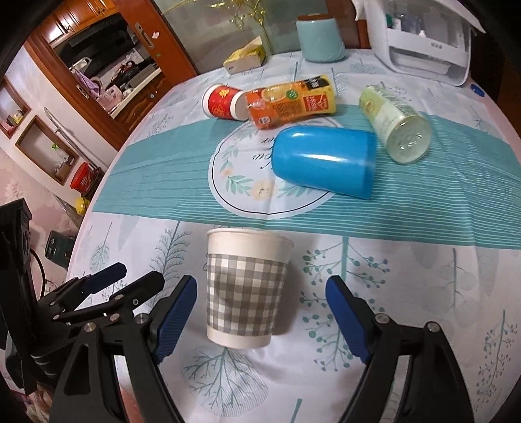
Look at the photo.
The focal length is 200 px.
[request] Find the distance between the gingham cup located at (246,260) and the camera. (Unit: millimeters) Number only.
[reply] 132
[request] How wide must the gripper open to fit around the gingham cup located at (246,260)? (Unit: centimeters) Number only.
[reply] 6
